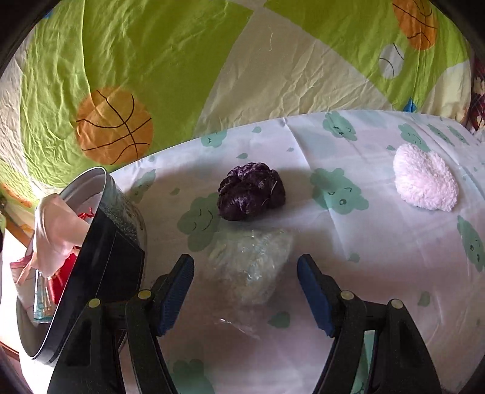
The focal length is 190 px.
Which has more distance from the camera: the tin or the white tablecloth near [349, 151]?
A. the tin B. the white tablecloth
B. the white tablecloth
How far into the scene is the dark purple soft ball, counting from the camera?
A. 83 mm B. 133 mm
B. 133 mm
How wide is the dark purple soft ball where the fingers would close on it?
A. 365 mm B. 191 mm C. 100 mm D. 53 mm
D. 53 mm
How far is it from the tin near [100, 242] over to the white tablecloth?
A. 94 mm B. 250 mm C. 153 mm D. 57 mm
B. 250 mm
